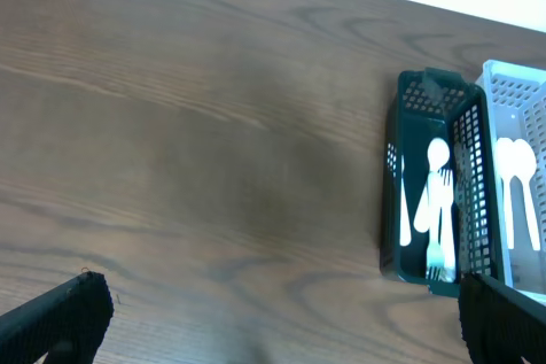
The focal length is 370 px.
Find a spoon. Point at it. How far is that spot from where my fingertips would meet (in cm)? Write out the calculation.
Where the fingertips would meet: pixel (275, 293), depth ≈ 9.5 cm
Spoon: pixel (525, 167), depth ≈ 55.5 cm
Forward = object depth - fingertip depth = 55.5 - 9.5 = 46.0 cm
Right of the fingertips ≈ 37.1 cm
Down from the fingertips ≈ -2.5 cm
Distance = sqrt(forward^2 + right^2 + down^2) = sqrt(46.0^2 + 37.1^2 + (-2.5)^2) = 59.1 cm
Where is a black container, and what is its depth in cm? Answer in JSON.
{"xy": [439, 103], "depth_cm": 56.2}
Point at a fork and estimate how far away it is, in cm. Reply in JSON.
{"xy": [434, 253], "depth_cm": 49.4}
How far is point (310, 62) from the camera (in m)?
0.62
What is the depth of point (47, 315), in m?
0.07
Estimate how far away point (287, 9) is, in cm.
66.8
